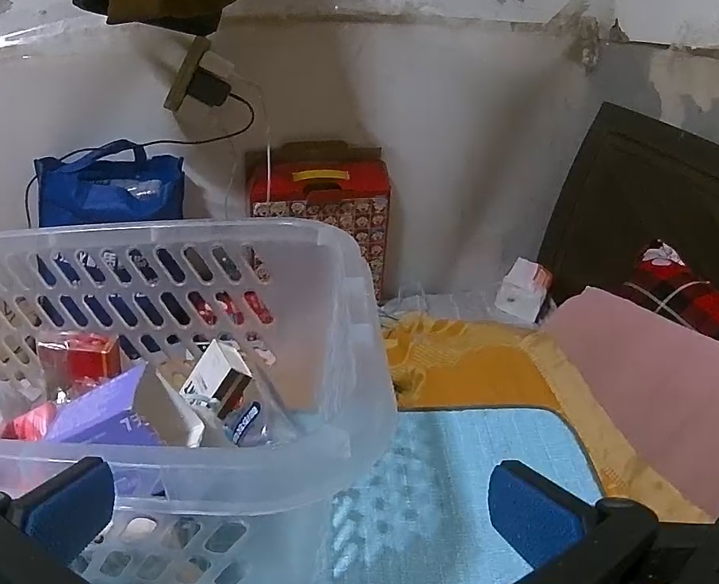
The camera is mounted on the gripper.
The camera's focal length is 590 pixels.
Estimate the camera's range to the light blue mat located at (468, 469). 32.8 centimeters.
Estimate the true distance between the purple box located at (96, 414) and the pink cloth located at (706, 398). 68.5 centimeters.
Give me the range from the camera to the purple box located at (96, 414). 20.1 centimeters.
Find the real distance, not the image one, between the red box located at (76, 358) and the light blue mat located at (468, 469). 23.2 centimeters.
